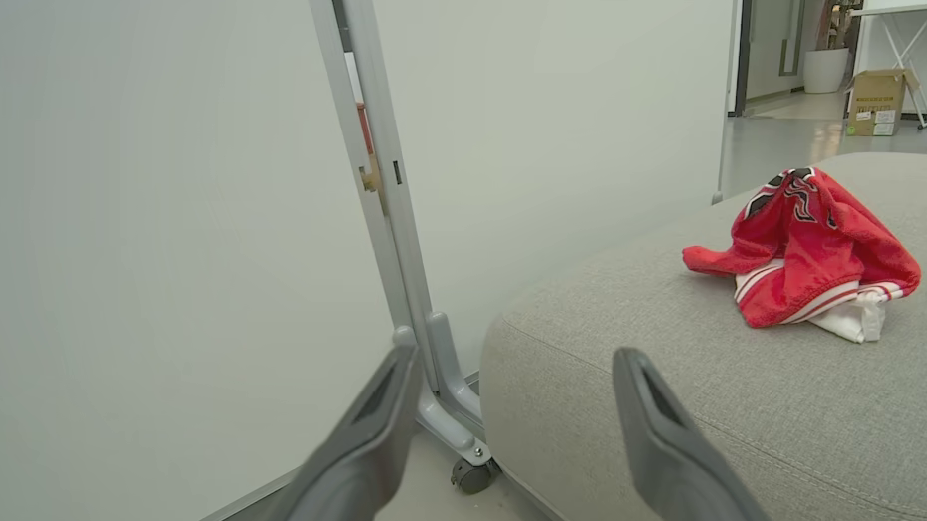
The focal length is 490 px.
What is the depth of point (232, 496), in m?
0.720
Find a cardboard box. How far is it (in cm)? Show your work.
Location: (881, 85)
Opposite edges: (879, 135), (886, 69)
Apparent size = √((886 - 879)² + (135 - 69)²) = 66 px
Real size ≈ 35.3 cm
Depth = focal length × real size / apparent size = 490 × 35.3 / 66 = 262.1 cm
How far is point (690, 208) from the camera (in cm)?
127.7
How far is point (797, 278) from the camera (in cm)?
43.7
